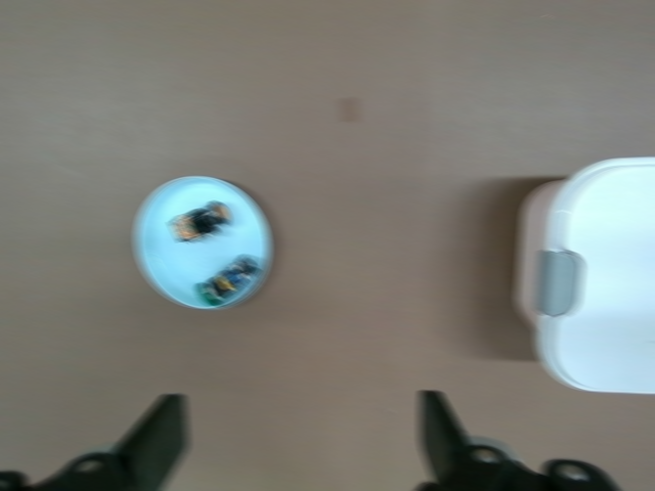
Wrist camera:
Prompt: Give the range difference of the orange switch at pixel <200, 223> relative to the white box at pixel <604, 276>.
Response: 14.2 cm

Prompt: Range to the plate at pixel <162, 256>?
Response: 57.1 cm

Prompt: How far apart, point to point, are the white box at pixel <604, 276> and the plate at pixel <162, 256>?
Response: 54.4 cm

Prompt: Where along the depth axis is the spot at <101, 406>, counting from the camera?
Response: 62.4 cm

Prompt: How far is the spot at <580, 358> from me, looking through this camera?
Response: 40.0 cm

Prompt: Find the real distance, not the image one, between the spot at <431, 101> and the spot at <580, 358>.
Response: 34.4 cm

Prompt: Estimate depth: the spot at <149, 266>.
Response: 56.4 cm

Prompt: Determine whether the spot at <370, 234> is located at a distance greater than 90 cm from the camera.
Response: No

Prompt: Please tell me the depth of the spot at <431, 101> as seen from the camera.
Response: 50.9 cm

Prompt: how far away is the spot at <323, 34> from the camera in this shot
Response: 50.4 cm

